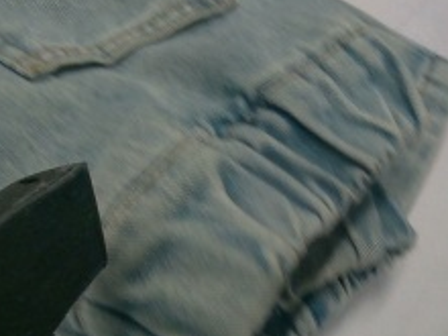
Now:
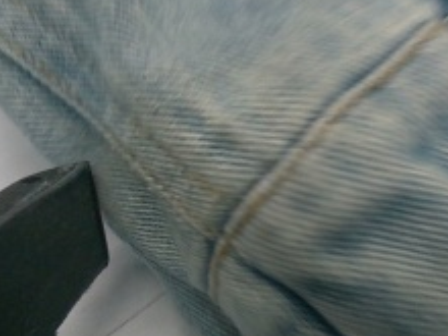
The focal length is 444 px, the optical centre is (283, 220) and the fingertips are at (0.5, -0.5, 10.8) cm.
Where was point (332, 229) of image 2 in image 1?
[130, 268]
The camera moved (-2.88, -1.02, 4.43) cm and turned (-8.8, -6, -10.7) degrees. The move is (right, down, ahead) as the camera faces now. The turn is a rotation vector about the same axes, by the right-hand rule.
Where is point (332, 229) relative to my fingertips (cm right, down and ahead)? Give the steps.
In image 1: (130, 268)
Lens distortion: small
Without the rotation = (130, 268) rotated by (8.8, 6, 10.7) degrees = (180, 175)
Parallax in x = 180 - 332 = -152 px
Pixels from centre = 180 - 283 = -103 px
Depth = (focal length * move right - pixels from centre * move ahead) / parallax = (444 * (-2.88) - (-103) * 4.43) / (-152) = (-1278.72 - (-456.29)) / (-152) = -822.43 / (-152) = 5.4 cm
Right of the camera = (x - centre x) * depth / focal length = (332 - 283) * 5.4 / 444 = 0.6 cm
Down from the camera = (y - centre y) * depth / focal length = (229 - 220) * 5.4 / 444 = 0.1 cm
From the fingertips = (right, down, depth) - fingertips = (0.6, 0.1, 5.4) - (0.5, -0.5, 10.8) = (0.1, 0.6, -5.4) cm
Between the fingers? no
